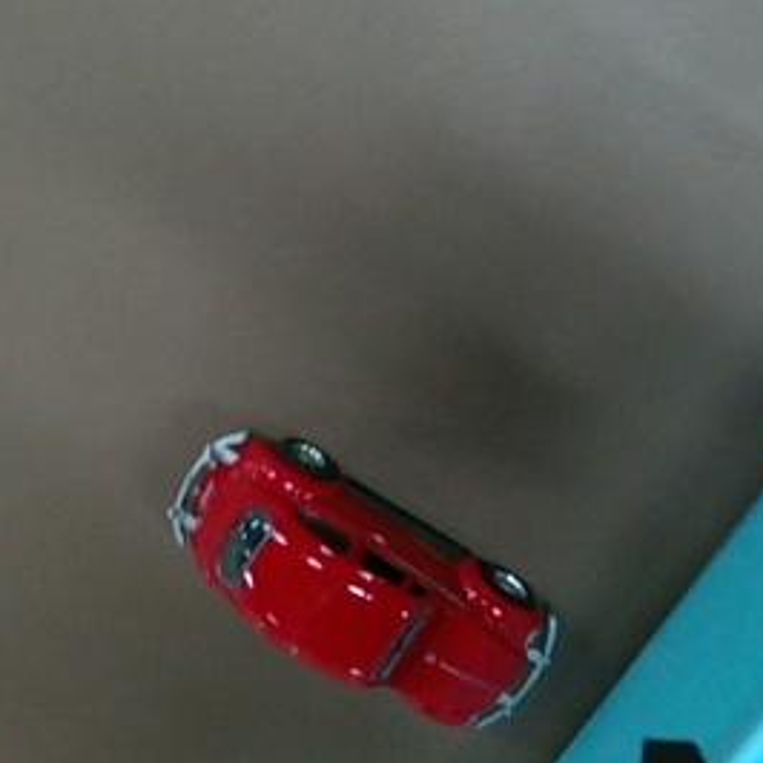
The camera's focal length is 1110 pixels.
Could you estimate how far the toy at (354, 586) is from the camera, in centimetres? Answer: Close to 29.1 centimetres.
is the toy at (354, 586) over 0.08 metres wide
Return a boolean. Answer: False
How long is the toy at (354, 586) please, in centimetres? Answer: around 11.4 centimetres
